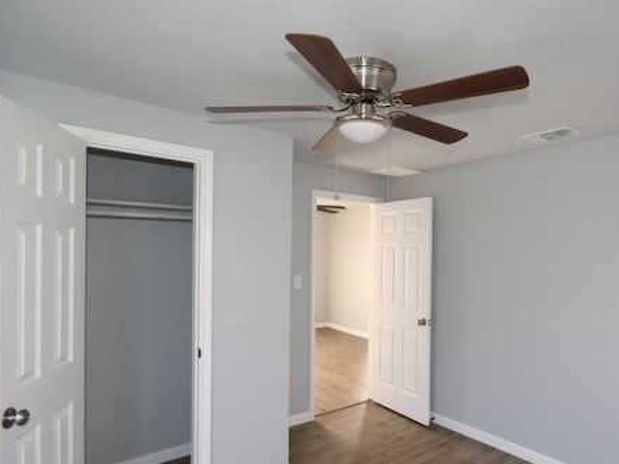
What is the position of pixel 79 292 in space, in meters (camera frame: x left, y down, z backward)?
(1.14, 0.31, -2.16)

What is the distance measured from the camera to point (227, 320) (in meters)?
2.64

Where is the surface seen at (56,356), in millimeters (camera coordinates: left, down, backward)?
(1128, 565, -1935)

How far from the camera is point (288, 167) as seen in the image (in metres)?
2.96

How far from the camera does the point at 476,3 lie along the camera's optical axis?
1326 millimetres

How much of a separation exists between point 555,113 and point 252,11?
5.92 feet

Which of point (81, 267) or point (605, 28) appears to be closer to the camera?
point (605, 28)

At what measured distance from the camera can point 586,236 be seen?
2784 mm

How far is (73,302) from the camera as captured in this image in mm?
2085

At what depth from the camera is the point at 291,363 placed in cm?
383

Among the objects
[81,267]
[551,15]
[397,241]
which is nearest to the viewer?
[551,15]

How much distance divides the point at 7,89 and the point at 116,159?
102 cm

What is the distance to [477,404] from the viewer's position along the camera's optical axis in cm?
344

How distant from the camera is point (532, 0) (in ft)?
4.23

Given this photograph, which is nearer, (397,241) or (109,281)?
(109,281)

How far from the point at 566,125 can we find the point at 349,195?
2.13 m

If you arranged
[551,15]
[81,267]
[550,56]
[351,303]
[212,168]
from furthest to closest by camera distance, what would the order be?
[351,303] > [212,168] > [81,267] > [550,56] > [551,15]

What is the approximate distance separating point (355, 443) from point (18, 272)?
9.22 ft

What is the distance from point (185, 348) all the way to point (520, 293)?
275 centimetres

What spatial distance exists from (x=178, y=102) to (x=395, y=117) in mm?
1306

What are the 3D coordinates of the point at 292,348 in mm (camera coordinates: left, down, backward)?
(145, 1105, -3854)

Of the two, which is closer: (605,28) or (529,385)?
(605,28)

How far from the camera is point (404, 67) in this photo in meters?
1.79
